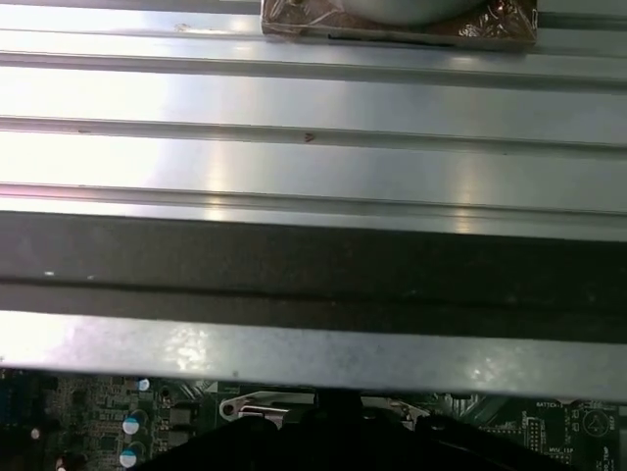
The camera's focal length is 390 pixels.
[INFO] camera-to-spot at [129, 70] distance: 23 cm
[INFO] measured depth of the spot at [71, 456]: 19 cm
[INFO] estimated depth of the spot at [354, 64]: 23 cm
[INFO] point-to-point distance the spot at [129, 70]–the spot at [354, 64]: 13 cm
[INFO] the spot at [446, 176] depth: 23 cm
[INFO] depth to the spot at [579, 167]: 23 cm
